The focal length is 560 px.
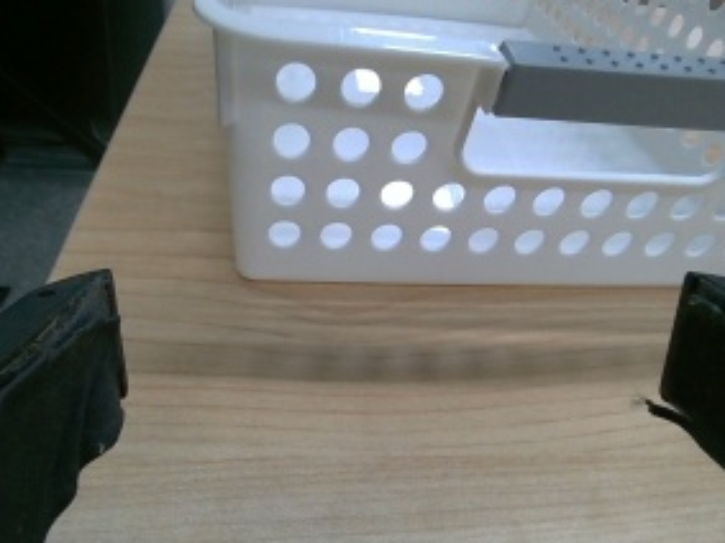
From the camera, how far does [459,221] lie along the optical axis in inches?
6.56

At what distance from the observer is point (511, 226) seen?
171 millimetres

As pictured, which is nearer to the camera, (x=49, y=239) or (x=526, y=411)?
(x=526, y=411)

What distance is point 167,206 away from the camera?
199 mm

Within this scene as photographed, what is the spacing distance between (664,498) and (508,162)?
0.15m

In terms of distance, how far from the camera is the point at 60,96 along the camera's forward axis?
121.6 cm

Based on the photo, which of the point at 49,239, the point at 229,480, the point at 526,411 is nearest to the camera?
the point at 229,480

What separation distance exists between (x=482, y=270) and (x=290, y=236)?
0.209 ft

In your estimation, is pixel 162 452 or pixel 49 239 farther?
pixel 49 239

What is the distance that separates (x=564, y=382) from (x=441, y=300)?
44mm

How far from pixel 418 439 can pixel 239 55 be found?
10.2cm

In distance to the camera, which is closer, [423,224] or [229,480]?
[229,480]

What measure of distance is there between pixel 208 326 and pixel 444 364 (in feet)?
0.23

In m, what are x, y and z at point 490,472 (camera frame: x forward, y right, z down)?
(0.138, 0.032, 0.050)

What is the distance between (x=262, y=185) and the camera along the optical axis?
15.0 cm

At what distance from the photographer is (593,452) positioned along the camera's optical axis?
147mm

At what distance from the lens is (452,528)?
126 millimetres

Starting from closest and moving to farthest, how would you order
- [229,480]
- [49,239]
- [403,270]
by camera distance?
[229,480] < [403,270] < [49,239]

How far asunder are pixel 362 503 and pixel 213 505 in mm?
34

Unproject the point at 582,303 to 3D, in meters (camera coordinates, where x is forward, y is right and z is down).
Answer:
(0.191, 0.074, 0.011)

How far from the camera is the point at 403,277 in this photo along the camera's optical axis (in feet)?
0.59

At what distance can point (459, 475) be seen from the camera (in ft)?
0.45

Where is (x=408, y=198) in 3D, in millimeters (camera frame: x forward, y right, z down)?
(158, 13, -20)
